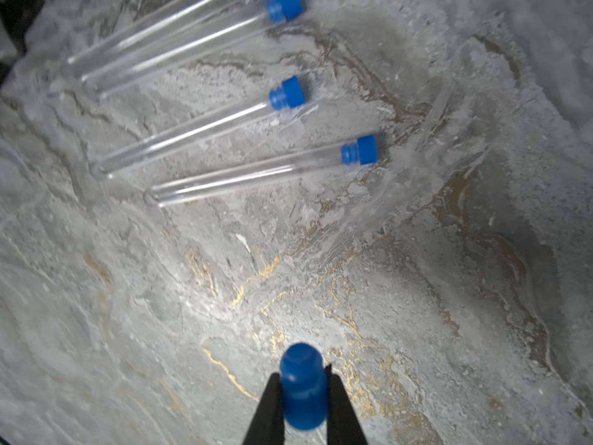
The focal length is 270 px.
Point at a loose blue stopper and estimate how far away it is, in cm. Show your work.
Location: (302, 386)
Endpoints: (282, 389), (326, 384)
Span in pixels = √((326 - 282)² + (389 - 384)²) = 44 px
True span ≈ 1.4 cm
Distance = focal length × true span / span in pixels = 270 × 1.4 / 44 = 8.6 cm
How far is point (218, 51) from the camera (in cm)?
18.6
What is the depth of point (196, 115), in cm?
18.9
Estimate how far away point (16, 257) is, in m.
0.213
